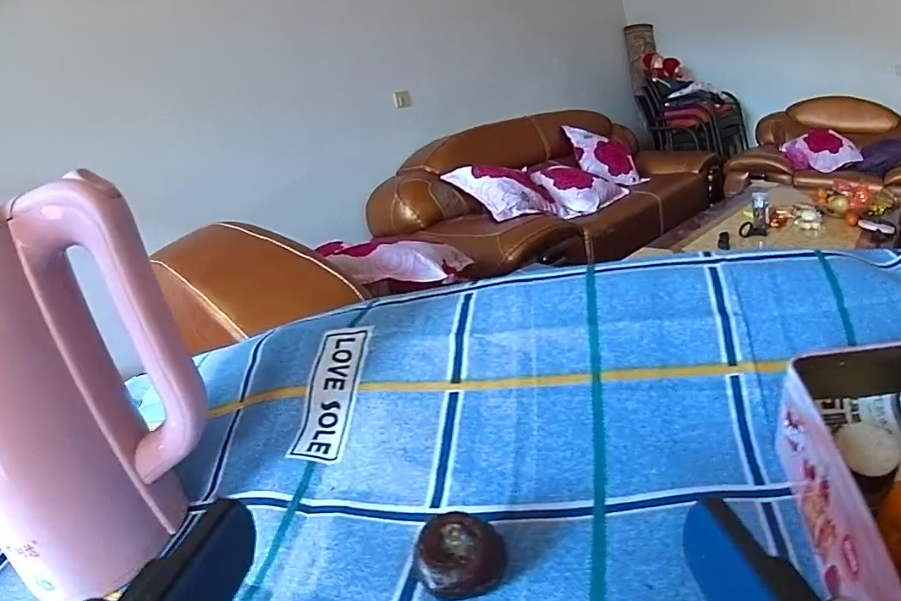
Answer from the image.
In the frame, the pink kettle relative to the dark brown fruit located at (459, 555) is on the left.
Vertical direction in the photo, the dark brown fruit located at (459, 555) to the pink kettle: up.
